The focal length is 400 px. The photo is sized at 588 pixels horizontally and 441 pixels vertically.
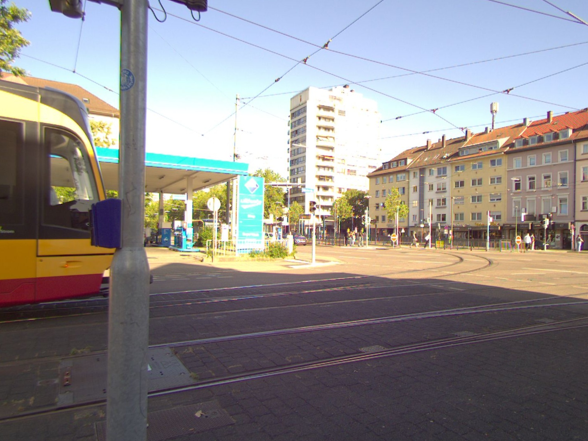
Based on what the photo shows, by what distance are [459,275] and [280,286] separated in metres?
6.28

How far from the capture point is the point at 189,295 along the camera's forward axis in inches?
324

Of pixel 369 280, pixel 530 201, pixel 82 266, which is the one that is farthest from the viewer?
pixel 530 201

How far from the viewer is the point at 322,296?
8213mm

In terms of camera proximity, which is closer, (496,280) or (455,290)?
(455,290)

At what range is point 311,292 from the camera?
8.62 meters

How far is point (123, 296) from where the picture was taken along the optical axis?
8.03 meters

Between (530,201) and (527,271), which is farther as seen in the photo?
(530,201)

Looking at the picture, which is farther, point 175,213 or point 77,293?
point 175,213

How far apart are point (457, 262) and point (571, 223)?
44.4 metres

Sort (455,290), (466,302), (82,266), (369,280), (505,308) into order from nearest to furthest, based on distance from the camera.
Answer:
(82,266) → (505,308) → (466,302) → (455,290) → (369,280)

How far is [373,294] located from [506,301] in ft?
8.60

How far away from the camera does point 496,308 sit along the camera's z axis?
708 cm

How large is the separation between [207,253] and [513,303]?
13147mm

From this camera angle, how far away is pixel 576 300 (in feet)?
26.8

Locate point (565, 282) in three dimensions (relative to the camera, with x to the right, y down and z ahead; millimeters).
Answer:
(7683, 1675, 11145)

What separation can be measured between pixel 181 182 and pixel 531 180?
5161 cm

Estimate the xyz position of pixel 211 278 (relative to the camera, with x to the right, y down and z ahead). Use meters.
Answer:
(-2.30, 1.57, 11.32)

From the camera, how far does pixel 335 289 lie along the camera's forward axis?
9.23 meters

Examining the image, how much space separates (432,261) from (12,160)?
16.4 metres

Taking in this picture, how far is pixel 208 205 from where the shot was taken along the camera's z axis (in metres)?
17.8

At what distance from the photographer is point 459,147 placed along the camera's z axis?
7072cm

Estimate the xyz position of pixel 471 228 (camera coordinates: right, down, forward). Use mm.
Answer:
(33232, 1488, 74559)
